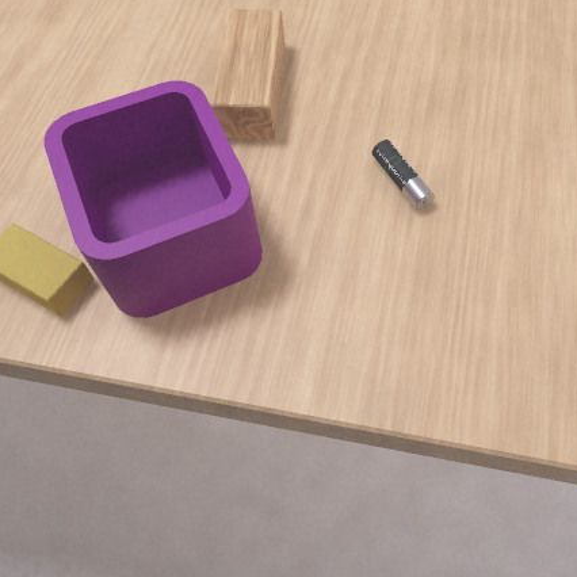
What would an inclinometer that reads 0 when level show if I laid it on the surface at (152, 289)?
Roughly 90°
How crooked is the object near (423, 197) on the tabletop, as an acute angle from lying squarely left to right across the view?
Roughly 61°
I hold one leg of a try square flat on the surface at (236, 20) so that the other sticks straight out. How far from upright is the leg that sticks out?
Roughly 0°
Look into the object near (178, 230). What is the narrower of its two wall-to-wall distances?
Roughly 0.071 meters
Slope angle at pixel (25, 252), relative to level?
Roughly 0°
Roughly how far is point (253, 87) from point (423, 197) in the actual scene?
Roughly 0.128 meters
